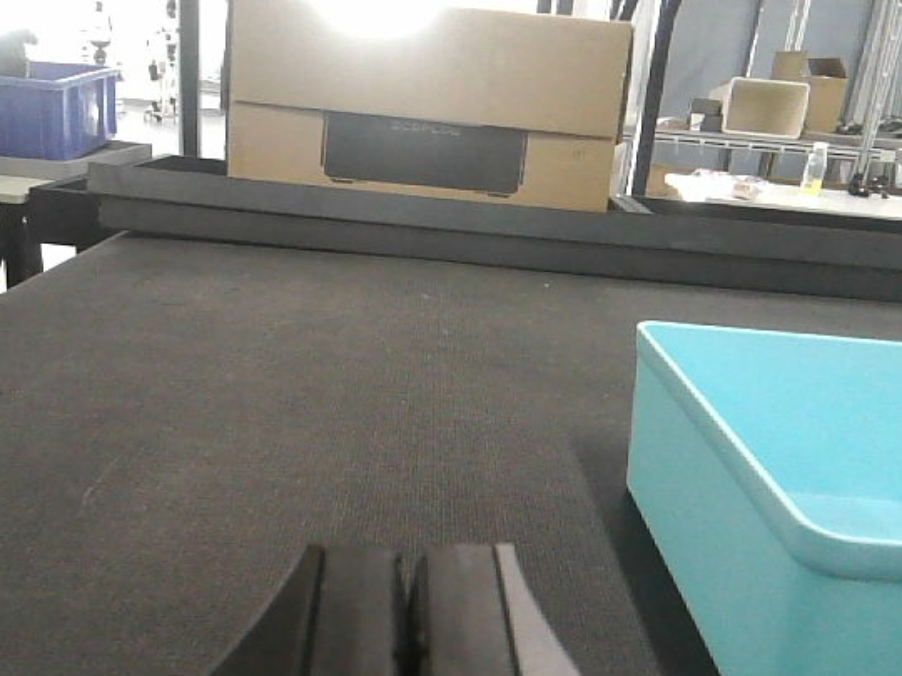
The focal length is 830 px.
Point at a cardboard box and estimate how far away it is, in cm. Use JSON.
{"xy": [471, 107], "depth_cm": 96.1}
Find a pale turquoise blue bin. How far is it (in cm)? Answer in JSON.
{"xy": [851, 655], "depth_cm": 28.2}
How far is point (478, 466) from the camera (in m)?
0.507
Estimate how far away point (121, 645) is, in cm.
33.6
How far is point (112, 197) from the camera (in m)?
0.989
